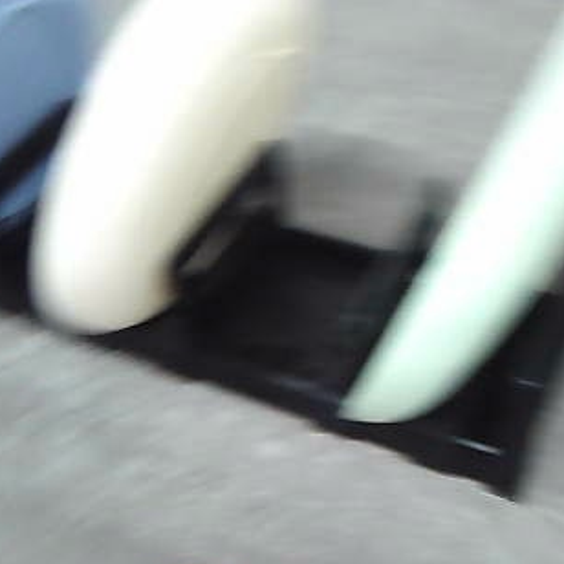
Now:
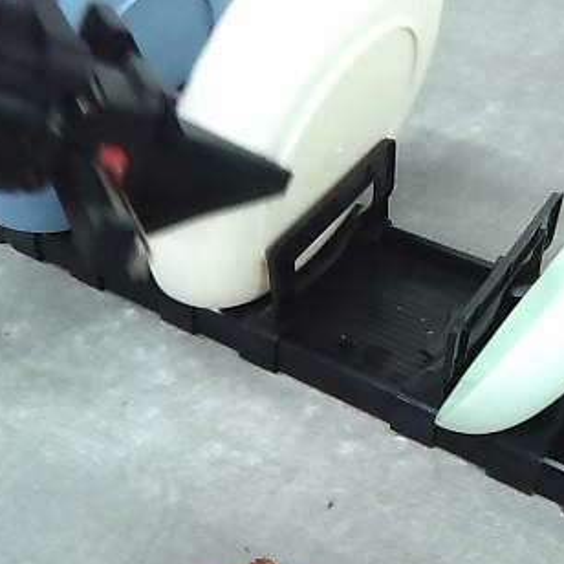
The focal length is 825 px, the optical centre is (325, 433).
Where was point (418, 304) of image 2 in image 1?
[327, 300]
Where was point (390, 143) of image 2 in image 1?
[276, 146]
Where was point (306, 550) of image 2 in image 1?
[236, 555]
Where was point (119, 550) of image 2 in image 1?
out of view
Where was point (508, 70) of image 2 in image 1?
[396, 60]
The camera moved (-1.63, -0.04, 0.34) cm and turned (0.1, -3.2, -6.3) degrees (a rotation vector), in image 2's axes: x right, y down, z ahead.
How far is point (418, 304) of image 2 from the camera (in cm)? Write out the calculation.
Same point in image 1: (327, 300)
Lens distortion: small
Corrected for the turn = (327, 300) rotated by (-0.1, 3.2, 6.3) degrees = (388, 305)
Disparity in x = 388 − 418 = -30 px
Pixels from centre = 388 − 325 = 63 px
Depth = (focal length × move right − pixels from centre × move ahead) / disparity = (825 × (-1.63) − 63 × 0.34) / (-30) = (-1344.75 − 21.42) / (-30) = -1366.17 / (-30) = 45.5 cm
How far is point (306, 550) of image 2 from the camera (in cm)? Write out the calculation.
Same point in image 1: (236, 555)
Lens distortion: small
Corrected for the turn = (236, 555) rotated by (-0.1, 3.2, 6.3) degrees = (269, 548)
Disparity in x = 269 − 306 = -37 px
Pixels from centre = 269 − 325 = -56 px
Depth = (focal length × move right − pixels from centre × move ahead) / disparity = (825 × (-1.63) − (-56) × 0.34) / (-37) = (-1344.75 − (-19.04)) / (-37) = -1325.71 / (-37) = 35.8 cm
